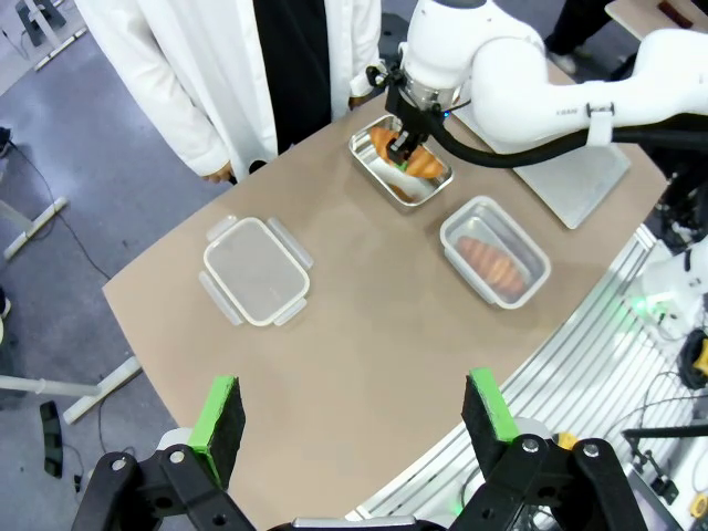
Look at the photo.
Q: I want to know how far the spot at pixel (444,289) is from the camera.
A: Roughly 692 mm.
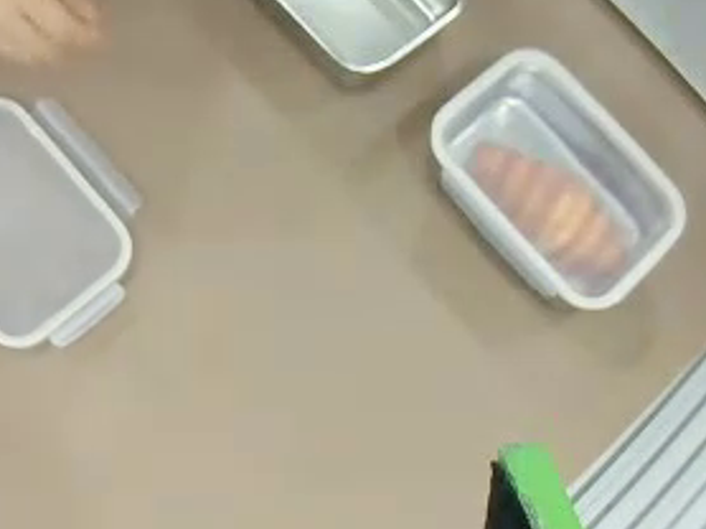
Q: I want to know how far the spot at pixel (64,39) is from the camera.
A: Roughly 615 mm.
